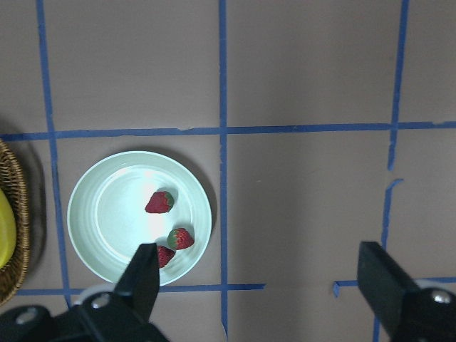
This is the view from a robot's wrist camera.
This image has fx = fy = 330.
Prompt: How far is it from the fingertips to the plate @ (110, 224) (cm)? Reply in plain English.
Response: Approximately 37.0 centimeters.

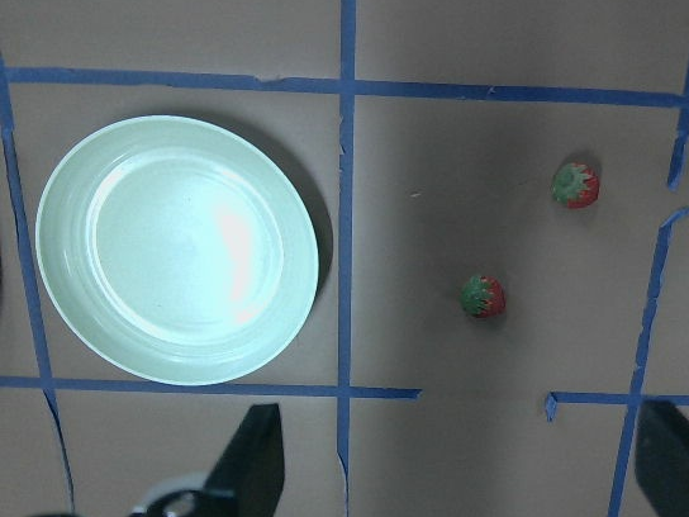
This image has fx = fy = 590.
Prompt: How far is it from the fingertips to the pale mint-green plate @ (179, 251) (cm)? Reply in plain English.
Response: Approximately 33.7 centimeters.

